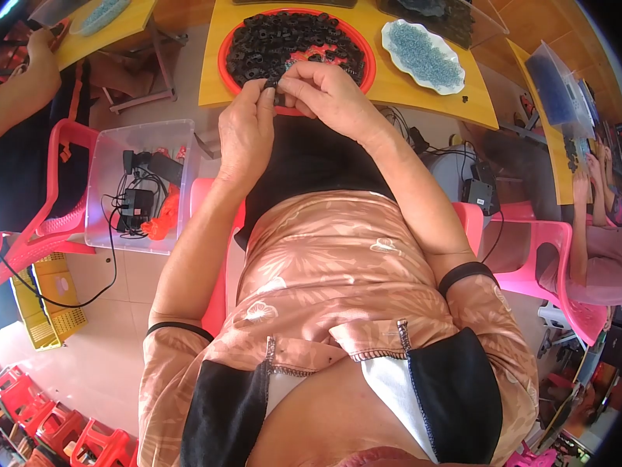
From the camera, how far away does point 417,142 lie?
0.872m

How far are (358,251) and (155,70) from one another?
3.944 ft

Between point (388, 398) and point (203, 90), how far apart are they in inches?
17.32

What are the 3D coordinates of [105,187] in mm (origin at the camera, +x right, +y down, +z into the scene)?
(-570, -134, 482)

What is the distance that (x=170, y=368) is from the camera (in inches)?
7.40

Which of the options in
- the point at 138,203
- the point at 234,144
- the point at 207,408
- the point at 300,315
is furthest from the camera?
the point at 138,203

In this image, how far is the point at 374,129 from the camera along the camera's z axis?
0.736ft

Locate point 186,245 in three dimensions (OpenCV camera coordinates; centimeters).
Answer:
(-14.9, 1.4, 26.2)

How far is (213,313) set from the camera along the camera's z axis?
32.5 centimetres

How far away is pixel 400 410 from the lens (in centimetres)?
13.3

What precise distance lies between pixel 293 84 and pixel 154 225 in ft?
1.499

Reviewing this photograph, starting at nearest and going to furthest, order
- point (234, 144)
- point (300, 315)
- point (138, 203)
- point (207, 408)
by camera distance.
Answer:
point (207, 408), point (300, 315), point (234, 144), point (138, 203)

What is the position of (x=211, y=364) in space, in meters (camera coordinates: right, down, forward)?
(-0.088, 0.119, 0.181)

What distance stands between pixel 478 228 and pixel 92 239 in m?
0.847

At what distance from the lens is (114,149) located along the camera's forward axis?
0.463 metres

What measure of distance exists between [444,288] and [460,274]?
0.090 feet

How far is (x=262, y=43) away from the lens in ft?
0.923

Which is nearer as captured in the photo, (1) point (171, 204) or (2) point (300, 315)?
(2) point (300, 315)

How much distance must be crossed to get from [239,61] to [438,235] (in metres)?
0.364

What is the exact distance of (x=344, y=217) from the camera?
0.979 feet

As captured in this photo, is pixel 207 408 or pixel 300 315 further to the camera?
pixel 300 315

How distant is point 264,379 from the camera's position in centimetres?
16.1
